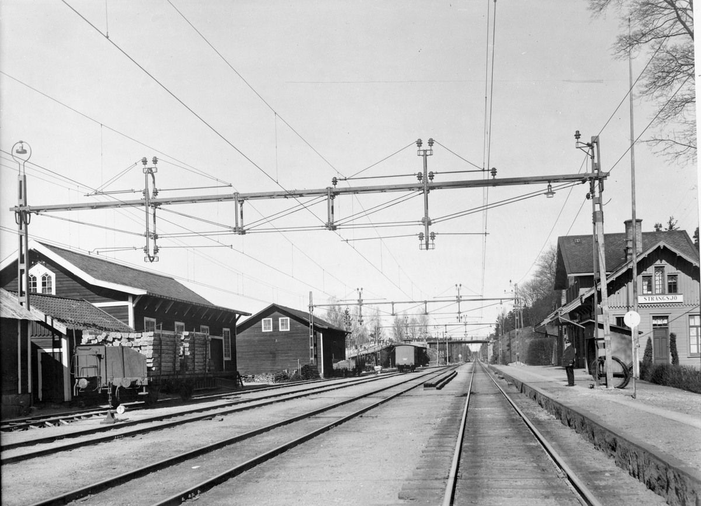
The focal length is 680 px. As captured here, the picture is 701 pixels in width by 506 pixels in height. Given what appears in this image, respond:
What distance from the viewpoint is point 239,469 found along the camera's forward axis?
9.57 metres

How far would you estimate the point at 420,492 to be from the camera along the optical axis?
8141mm

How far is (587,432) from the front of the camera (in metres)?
13.1

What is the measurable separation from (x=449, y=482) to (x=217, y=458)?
4.41m

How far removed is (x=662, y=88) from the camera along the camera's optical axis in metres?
18.5

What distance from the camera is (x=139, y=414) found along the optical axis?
19984mm

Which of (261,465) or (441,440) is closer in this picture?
(261,465)

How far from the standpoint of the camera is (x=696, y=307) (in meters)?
37.0

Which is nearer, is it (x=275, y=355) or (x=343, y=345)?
(x=275, y=355)

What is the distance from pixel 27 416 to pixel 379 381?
27.9m

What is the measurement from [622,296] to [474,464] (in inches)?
1300

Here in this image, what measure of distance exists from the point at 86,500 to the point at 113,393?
55.2 feet

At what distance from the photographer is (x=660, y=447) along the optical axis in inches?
395

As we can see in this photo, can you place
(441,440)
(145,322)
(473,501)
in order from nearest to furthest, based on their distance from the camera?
(473,501) → (441,440) → (145,322)

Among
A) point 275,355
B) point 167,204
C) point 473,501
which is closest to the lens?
point 473,501

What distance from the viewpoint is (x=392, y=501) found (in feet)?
25.3

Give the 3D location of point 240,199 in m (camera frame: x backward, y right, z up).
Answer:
(-18.31, -2.98, 1.45)

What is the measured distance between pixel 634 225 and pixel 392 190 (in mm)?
13827

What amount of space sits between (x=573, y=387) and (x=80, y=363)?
56.7 ft

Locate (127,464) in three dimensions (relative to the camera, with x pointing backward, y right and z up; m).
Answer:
(-10.62, -3.51, -3.32)

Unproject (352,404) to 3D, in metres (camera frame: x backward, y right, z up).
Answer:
(-22.89, 0.07, -5.13)

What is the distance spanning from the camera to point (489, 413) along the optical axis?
752 inches

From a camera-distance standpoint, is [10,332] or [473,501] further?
[10,332]
